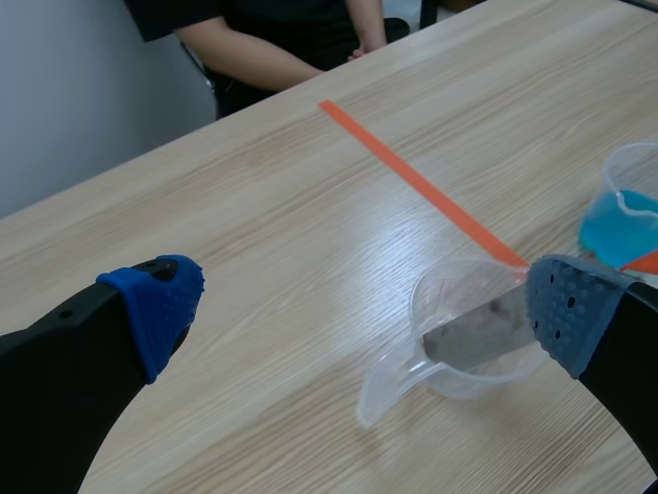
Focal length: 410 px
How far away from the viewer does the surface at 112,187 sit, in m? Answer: 0.523
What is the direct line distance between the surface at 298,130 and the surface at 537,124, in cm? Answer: 30.9
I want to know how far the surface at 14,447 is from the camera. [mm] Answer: 60
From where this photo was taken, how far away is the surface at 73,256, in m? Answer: 0.459
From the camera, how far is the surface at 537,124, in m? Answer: 0.520
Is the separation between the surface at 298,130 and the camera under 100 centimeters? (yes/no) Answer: Yes.
